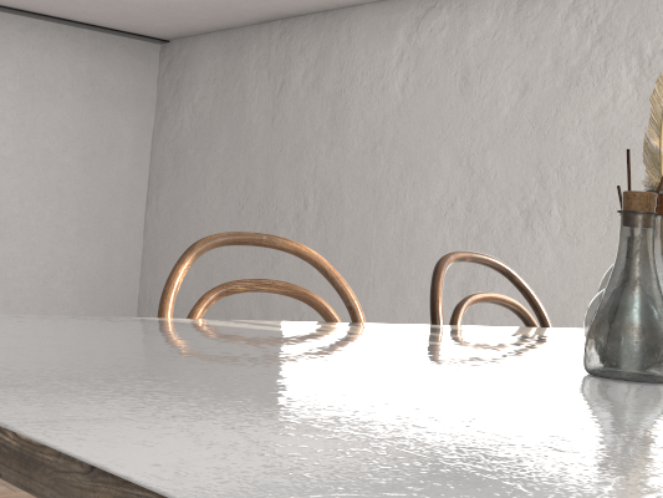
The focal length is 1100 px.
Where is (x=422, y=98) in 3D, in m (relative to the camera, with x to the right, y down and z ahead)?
(0.53, -0.88, 6.44)

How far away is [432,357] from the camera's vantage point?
133 cm

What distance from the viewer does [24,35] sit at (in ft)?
26.5

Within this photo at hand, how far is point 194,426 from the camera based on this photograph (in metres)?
0.71

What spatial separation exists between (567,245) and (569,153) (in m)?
0.47

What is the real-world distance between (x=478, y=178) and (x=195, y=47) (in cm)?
319

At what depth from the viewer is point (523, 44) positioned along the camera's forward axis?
231 inches

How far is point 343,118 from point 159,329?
5.63 meters

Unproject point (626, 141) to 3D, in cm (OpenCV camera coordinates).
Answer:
(143, -52, 533)

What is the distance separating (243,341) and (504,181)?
4.72m

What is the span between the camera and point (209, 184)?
26.6 feet

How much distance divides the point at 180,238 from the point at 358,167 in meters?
2.07

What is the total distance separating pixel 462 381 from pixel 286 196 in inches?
249

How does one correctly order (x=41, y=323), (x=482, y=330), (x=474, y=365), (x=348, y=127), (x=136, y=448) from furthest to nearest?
(x=348, y=127)
(x=482, y=330)
(x=41, y=323)
(x=474, y=365)
(x=136, y=448)

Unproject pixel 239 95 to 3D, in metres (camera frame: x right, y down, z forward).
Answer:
(-0.66, -1.11, 7.90)

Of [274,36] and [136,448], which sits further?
[274,36]

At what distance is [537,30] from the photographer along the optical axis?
579 cm

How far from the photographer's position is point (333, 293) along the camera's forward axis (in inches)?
274

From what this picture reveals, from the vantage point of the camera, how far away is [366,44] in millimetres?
6855

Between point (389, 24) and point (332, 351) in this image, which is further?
point (389, 24)

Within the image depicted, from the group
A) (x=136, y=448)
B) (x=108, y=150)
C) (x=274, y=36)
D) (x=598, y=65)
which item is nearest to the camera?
(x=136, y=448)

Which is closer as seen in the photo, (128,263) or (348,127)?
(348,127)

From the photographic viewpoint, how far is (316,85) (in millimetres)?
7216
